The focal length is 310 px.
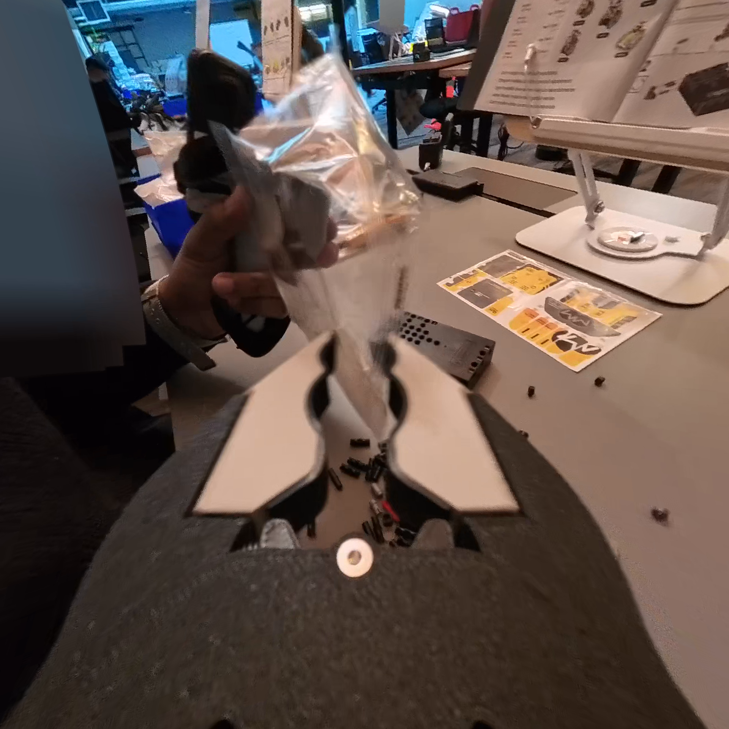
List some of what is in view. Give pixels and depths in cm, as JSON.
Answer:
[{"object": "open instruction booklet", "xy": [615, 51], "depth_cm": 28.0}, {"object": "black perforated block", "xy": [449, 347], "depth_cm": 28.0}, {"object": "yellow-and-black sticker sheet", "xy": [548, 307], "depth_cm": 33.6}, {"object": "book stand", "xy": [631, 252], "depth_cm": 37.3}, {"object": "grey table", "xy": [631, 414], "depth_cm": 24.0}]

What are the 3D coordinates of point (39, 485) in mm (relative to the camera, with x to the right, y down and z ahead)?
(-208, 77, 196)

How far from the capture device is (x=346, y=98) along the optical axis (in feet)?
0.377

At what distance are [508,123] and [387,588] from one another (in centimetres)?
50.1

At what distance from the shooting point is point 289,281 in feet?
0.419

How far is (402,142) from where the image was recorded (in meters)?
3.817

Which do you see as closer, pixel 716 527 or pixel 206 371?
pixel 716 527

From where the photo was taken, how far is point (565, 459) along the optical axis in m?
0.222

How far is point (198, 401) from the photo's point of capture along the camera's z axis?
305 millimetres

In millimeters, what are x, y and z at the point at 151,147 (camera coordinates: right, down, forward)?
(-386, -393, 555)

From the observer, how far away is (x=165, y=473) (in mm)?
71

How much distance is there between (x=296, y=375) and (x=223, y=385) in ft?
0.808

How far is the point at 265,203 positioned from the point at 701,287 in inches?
17.43

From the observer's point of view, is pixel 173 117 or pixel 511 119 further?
pixel 173 117

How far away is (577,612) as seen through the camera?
1.93 inches

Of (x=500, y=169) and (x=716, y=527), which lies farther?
(x=500, y=169)

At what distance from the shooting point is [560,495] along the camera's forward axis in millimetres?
67

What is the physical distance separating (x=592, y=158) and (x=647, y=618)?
11.116 ft
